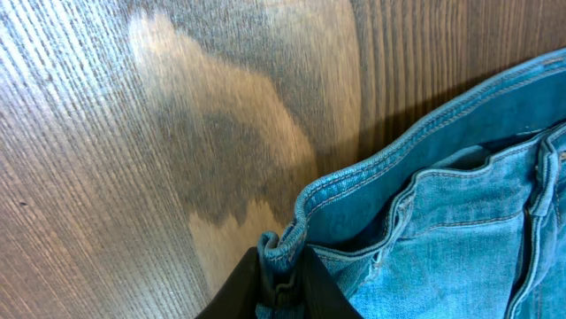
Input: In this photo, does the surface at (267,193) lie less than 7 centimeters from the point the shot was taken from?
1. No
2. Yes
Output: 1
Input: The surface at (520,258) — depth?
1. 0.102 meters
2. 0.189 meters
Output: 2
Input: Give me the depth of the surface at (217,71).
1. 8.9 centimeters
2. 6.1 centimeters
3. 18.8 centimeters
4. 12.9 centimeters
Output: 4
